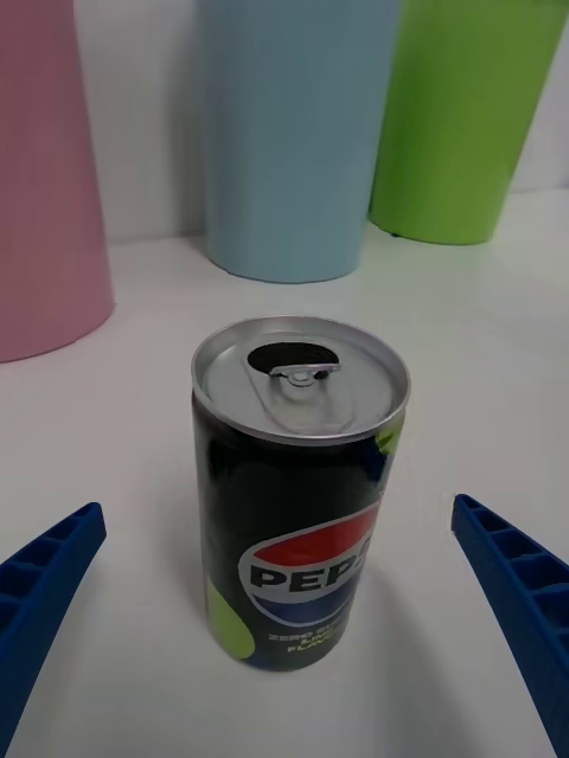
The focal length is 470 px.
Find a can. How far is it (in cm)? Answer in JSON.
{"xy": [298, 498], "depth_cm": 10.0}
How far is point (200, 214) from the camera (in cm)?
49.8
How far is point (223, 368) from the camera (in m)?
0.114
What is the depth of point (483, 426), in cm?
25.9
